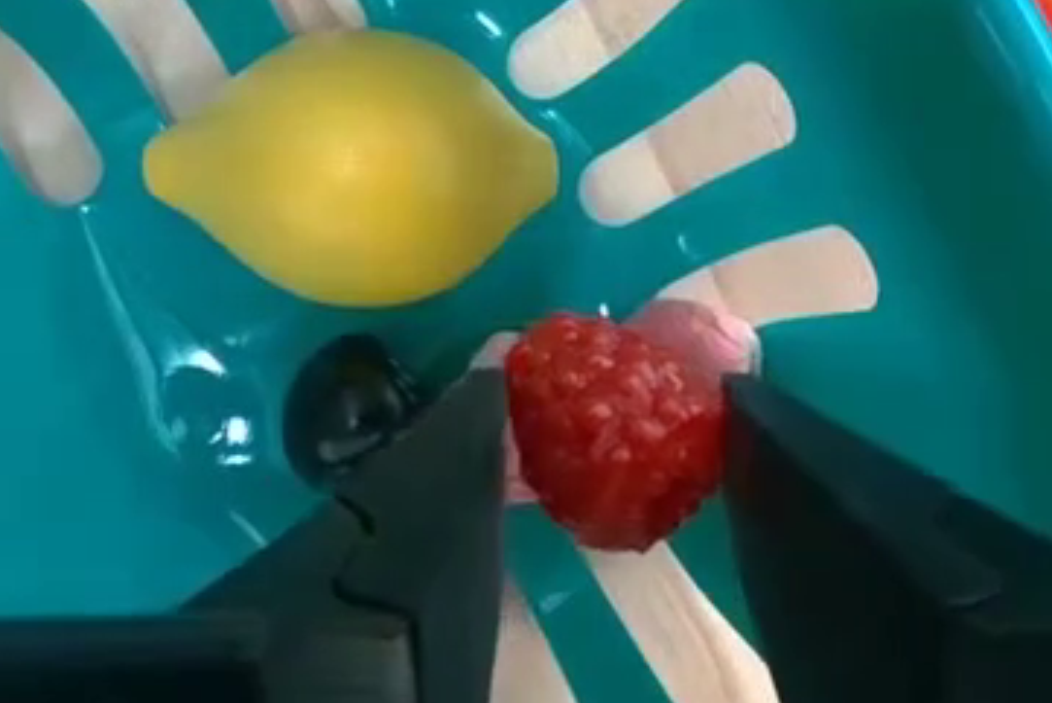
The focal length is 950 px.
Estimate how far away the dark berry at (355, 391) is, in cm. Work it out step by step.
Physical span ≈ 2.4 cm
Edges: (282, 447), (396, 362)
Apparent span = √((396 − 282)² + (447 − 362)²) = 142 px
Distance = focal length × physical span / apparent span = 950 × 2.4 / 142 = 16.1 cm
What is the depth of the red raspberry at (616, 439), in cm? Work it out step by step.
Physical span ≈ 2.5 cm
Edges: (616, 322), (616, 549)
Apparent span = 549 − 322 = 227 px
Distance = focal length × physical span / apparent span = 950 × 2.5 / 227 = 10.5 cm
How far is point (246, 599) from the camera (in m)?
0.060
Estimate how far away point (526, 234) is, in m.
0.172
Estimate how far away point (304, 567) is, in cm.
6.4
